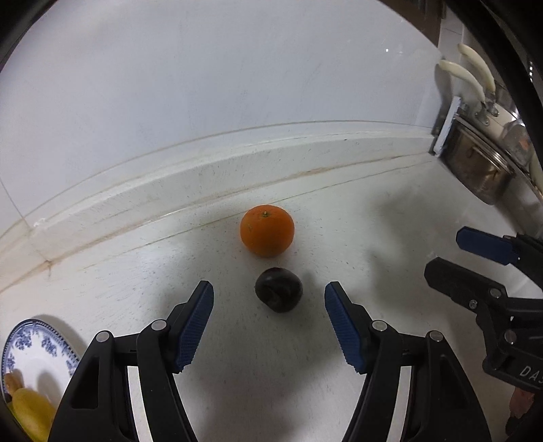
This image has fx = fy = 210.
(1) Before I pick it up, is the small dark plum wider than 0.06 m?
A) No
B) Yes
Solution: A
(2) Camera distance of the orange?
A) 0.23 m
B) 0.15 m
Solution: B
(3) How far is the orange at pixel (266, 235) from the small dark plum at pixel (278, 294)?
A) 0.04 m
B) 0.02 m
C) 0.01 m
D) 0.03 m
Solution: A
